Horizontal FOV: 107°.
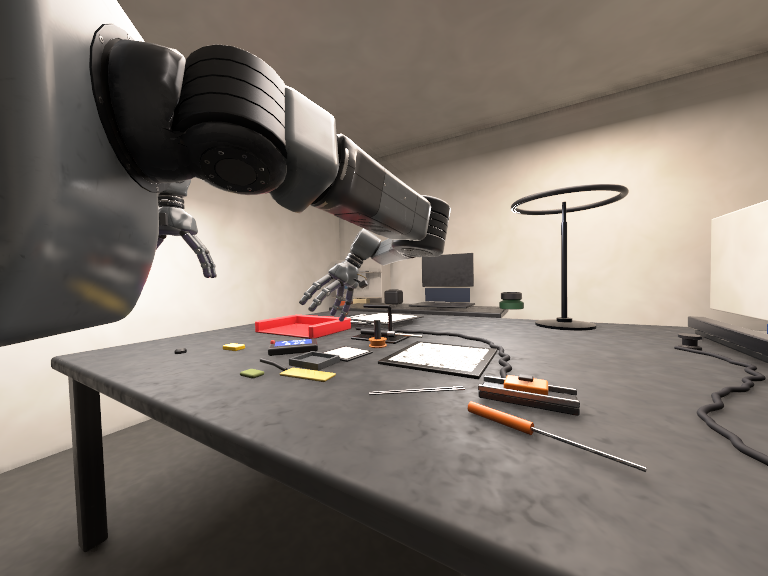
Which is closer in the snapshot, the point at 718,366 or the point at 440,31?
the point at 718,366

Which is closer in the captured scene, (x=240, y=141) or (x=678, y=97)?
(x=240, y=141)

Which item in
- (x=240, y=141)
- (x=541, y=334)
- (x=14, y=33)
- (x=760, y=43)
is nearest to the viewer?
(x=14, y=33)

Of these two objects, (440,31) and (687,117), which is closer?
(440,31)

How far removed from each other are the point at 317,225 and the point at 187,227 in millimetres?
2947

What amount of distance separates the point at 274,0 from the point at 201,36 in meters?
0.587

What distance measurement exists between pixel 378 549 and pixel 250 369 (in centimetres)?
85.4

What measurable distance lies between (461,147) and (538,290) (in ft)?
5.684

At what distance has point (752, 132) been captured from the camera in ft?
6.775

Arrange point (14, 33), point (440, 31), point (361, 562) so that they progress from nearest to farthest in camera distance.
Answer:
point (14, 33)
point (361, 562)
point (440, 31)

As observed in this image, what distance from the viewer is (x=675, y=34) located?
185.4 cm

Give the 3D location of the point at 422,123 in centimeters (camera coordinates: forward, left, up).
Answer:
(285.5, -38.8, 165.6)

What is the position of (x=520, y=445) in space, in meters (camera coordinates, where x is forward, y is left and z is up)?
(0.435, -0.209, -0.242)

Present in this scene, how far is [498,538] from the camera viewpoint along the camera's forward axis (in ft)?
0.925

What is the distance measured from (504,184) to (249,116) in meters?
3.119

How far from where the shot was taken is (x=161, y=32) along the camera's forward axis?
1751mm

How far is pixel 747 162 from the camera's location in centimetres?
208.3

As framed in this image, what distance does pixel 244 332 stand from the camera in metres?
1.455

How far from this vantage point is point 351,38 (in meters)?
1.827

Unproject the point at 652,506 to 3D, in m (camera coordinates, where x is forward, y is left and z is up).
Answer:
(0.316, -0.299, -0.244)

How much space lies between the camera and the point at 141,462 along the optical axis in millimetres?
1591

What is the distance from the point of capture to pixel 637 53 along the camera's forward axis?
2007 mm

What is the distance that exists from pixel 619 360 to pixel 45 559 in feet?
6.898
